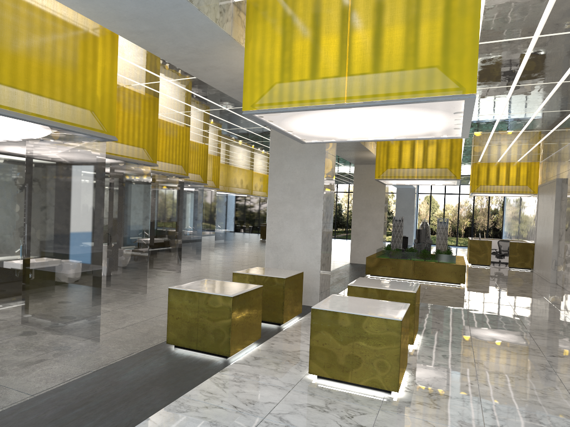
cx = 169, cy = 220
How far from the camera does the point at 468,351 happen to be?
9479 mm

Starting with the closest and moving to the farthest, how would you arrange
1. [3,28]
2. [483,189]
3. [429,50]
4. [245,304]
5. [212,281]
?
[429,50] < [3,28] < [245,304] < [212,281] < [483,189]

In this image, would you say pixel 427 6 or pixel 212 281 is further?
pixel 212 281

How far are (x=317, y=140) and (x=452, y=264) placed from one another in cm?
1248

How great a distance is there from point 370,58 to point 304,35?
1004mm

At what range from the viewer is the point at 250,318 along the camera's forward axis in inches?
352

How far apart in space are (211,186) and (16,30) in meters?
21.9

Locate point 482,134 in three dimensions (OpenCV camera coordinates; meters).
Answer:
(11.94, -3.30, 18.09)

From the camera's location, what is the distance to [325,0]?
6733 millimetres

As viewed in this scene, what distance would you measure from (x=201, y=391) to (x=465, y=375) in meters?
4.69

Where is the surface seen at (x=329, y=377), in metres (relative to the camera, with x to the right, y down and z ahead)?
(2.46, 2.41, 7.31)

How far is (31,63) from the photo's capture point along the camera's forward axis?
7.19 metres

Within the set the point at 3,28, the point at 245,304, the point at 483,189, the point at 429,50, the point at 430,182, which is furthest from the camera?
the point at 483,189

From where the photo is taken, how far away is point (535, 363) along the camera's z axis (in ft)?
28.9

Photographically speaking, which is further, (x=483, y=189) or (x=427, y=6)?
(x=483, y=189)

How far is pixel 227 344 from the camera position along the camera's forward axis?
322 inches

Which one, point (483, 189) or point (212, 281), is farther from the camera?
point (483, 189)

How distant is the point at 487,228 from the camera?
1727 inches

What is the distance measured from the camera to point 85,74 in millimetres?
8237

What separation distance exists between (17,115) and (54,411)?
13.6 feet

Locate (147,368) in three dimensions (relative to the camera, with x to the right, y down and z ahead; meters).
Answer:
(-0.37, 2.40, 7.73)

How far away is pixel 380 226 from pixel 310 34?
68.0 ft

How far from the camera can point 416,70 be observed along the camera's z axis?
20.2 feet
